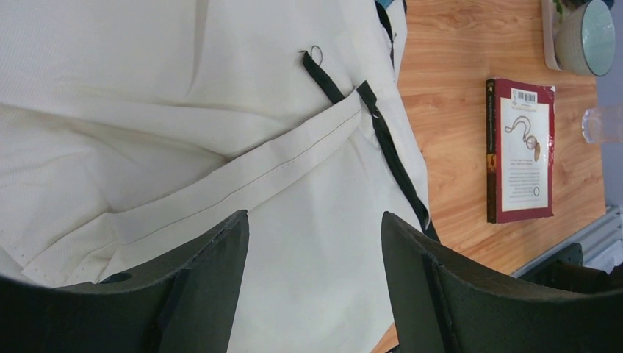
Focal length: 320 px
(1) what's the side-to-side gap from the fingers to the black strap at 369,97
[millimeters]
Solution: 47 mm to the right
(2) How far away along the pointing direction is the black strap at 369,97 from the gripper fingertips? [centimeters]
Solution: 15.2 cm
